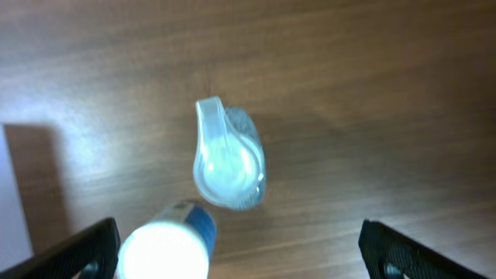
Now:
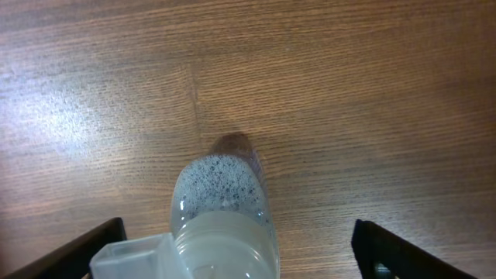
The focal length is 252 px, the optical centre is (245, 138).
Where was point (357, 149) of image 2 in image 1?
[322, 122]
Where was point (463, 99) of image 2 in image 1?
[392, 85]
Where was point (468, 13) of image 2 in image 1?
[387, 29]
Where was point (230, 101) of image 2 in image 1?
[233, 91]
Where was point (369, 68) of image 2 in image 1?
[326, 66]
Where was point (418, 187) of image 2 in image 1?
[368, 147]
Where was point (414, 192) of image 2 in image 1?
[365, 151]
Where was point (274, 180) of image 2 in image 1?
[266, 146]
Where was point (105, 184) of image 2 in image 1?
[145, 154]
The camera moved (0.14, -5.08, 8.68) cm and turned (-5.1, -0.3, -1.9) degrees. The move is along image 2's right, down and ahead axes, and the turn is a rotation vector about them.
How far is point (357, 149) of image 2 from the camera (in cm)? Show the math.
Match in image 1: (322, 122)
Lens distortion: small
With the camera's turn undone = (322, 122) rotated by (5.1, 0.3, 1.9) degrees = (325, 102)
Shift in y = 102 - 149 = -47 px
Pixels from centre = 102 - 138 = -36 px
Depth = (focal length * move down - pixels from centre * move ahead) / shift = (252 * (-5.08) - (-36) * 8.68) / (-47) = (-1280.16 - (-312.48)) / (-47) = -967.68 / (-47) = 20.6 cm
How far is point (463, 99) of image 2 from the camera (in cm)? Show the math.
Match in image 1: (392, 85)
Lens distortion: small
With the camera's turn undone = (392, 85) rotated by (5.1, 0.3, 1.9) degrees = (399, 66)
Shift in x = 399 - 463 = -64 px
Pixels from centre = 399 - 245 = 154 px
Depth = (focal length * move right - pixels from centre * move ahead) / shift = (252 * 0.14 - 154 * 8.68) / (-64) = (35.28 - 1336.72) / (-64) = -1301.44 / (-64) = 20.3 cm
